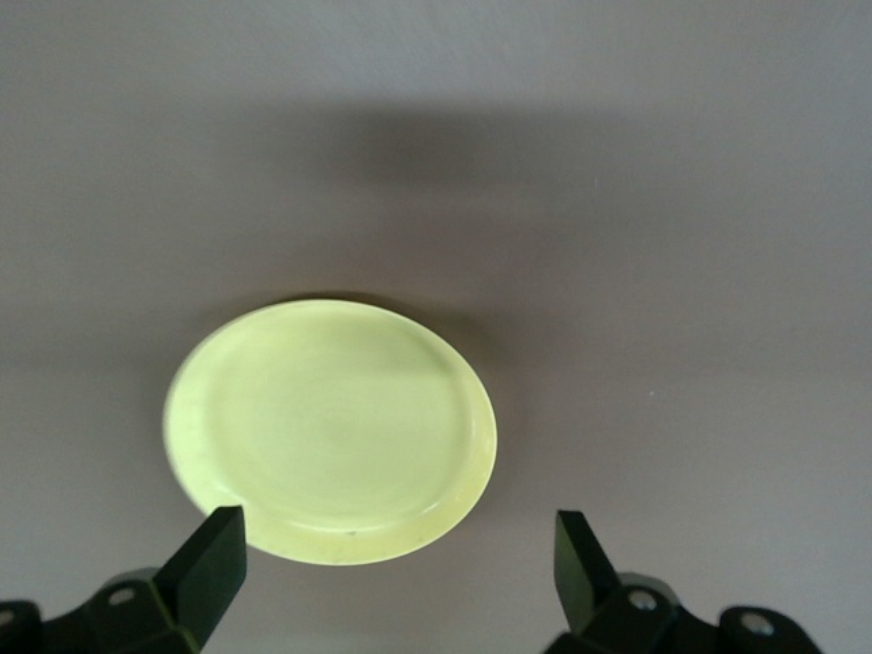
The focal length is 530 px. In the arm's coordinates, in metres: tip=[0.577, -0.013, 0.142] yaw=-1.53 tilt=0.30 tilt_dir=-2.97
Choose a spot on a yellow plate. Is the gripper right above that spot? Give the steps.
Yellow plate: pixel (329, 416)
Where the gripper would land: (406, 339)
Offset right in the image ≈ -0.048 m
Offset up in the image ≈ -0.051 m
Image right, in the arm's axes = (cos(yaw), sin(yaw)) = (cos(-1.53), sin(-1.53)) = (0.041, -0.999)
Image up, in the arm's axes = (-sin(yaw), cos(yaw)) = (0.999, 0.041)
Move = offset right × image right + offset up × image up = -0.048 × (0.041, -0.999) + (-0.051) × (0.999, 0.041) = (-0.053, 0.046) m
Goal = tip + move = (0.577, -0.013) + (-0.053, 0.046) = (0.524, 0.033) m
Length of the move = √((-0.053)² + 0.046²) = 0.070 m
Lined up (within 0.02 m)? 0.070 ≥ 0.02, so no
